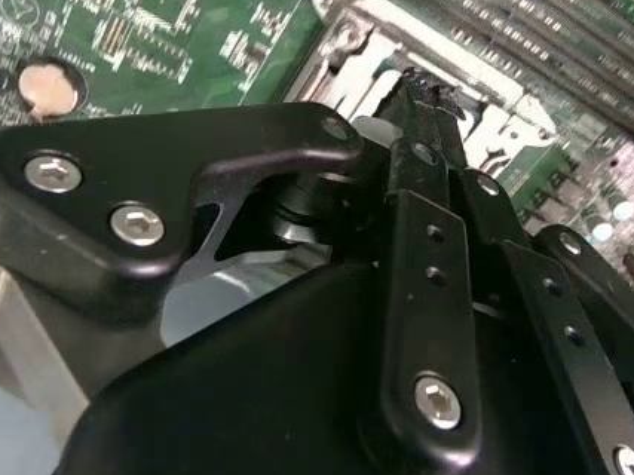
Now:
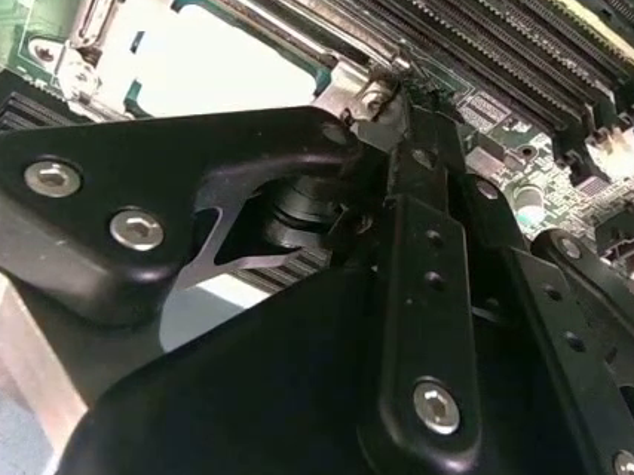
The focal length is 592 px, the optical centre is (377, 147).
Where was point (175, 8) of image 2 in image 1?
[376, 75]
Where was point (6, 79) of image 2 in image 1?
hidden
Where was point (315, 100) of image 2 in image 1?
[467, 137]
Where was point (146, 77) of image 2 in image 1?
hidden
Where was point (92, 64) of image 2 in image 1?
hidden
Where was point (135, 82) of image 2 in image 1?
hidden
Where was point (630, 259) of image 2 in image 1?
out of view
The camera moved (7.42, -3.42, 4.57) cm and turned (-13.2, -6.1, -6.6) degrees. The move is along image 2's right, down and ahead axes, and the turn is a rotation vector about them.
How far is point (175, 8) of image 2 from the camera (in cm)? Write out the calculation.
Match in image 1: (376, 75)
Lens distortion: small
With the camera's turn undone = (376, 75) rotated by (13.2, 6.1, 6.6) degrees = (458, -67)
Disparity in x = 458 − 175 = 283 px
Pixels from centre = 458 − 377 = 81 px
Depth = (focal length × move right − pixels from centre × move ahead) ÷ disparity = (592 × 7.42 − 81 × 4.57) ÷ 283 = (4392.64 − 370.17) ÷ 283 = 4022.47 ÷ 283 = 14.2 cm
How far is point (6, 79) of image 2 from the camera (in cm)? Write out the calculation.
Match in image 1: hidden, so can't triangulate
Depth by eye ≈ 17.2 cm
